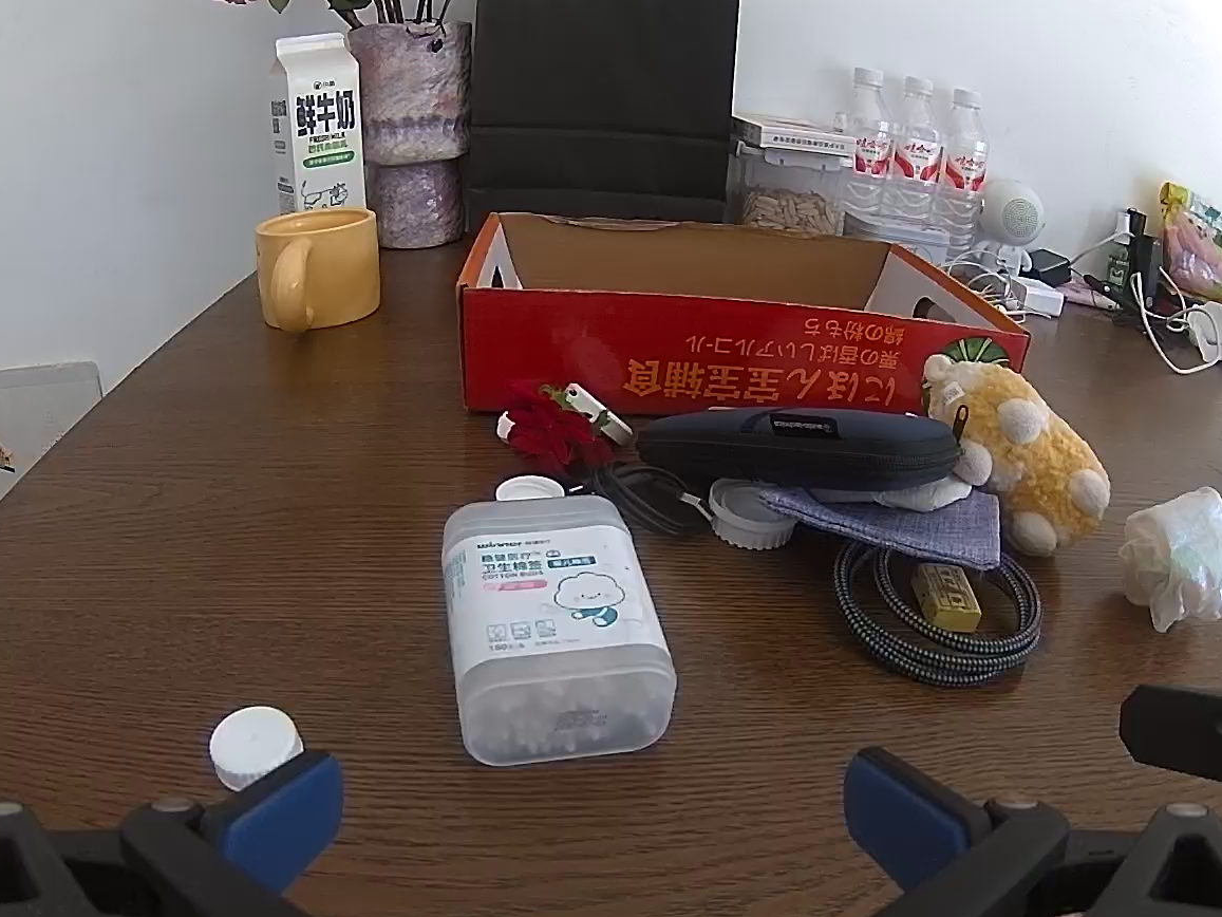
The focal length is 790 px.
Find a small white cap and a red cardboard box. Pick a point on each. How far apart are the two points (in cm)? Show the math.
Small white cap: pixel (743, 521), depth ≈ 32.8 cm
Red cardboard box: pixel (660, 316), depth ≈ 39.2 cm
Offset in the image plane ≈ 11.3 cm
Depth offset = 39.2 − 32.8 = 6.4 cm
Straight-line distance = √(offset in the image plane² + depth offset²) = √(11.3² + 6.4²) = 13.0 cm
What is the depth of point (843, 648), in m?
0.286
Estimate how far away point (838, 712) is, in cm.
25.9
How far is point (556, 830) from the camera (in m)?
0.217
